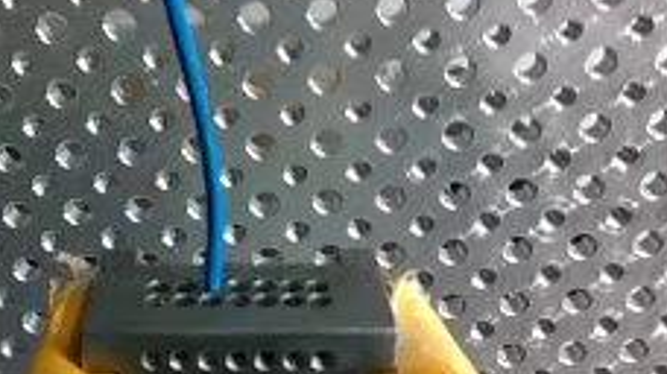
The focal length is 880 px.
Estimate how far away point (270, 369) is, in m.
0.12
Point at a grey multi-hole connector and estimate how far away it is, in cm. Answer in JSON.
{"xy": [276, 340], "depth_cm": 11.5}
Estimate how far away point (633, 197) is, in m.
0.28
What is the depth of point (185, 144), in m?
0.28
